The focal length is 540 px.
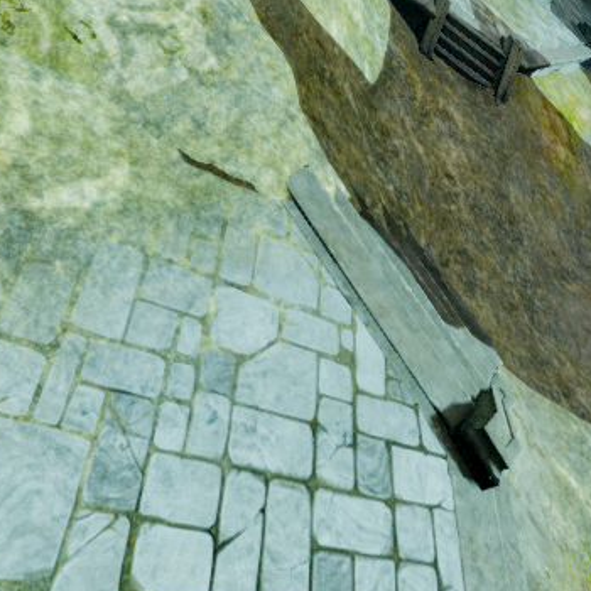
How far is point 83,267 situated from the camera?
4835 mm

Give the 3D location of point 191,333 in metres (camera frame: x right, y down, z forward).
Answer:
(-0.94, 0.31, 5.17)

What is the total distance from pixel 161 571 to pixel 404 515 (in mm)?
2466

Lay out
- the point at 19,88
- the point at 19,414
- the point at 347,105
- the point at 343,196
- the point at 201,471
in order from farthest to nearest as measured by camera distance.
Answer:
the point at 347,105
the point at 343,196
the point at 19,88
the point at 201,471
the point at 19,414

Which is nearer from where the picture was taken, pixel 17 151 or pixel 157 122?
pixel 17 151

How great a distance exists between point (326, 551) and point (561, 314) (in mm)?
9260

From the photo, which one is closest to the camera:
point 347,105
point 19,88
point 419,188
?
point 19,88

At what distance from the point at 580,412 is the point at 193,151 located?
8302 millimetres

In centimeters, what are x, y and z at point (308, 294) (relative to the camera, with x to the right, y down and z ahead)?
(16, -4, 619)

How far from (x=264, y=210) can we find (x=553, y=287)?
9.10 m

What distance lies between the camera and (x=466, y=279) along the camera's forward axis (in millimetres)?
10130

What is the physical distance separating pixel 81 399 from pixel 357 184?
206 inches

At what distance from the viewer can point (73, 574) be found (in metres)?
3.98

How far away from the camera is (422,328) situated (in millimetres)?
7247

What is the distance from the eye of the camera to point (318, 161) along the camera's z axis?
7.38 meters

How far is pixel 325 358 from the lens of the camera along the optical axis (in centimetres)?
595

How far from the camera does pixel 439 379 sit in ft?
22.2

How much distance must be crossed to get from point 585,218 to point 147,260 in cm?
1540

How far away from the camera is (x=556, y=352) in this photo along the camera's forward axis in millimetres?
10972

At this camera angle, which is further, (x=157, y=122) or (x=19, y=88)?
(x=157, y=122)

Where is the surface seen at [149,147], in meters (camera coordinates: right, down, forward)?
(-1.58, -1.62, 5.78)

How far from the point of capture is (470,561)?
5.91 m

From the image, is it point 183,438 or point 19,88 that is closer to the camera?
point 183,438
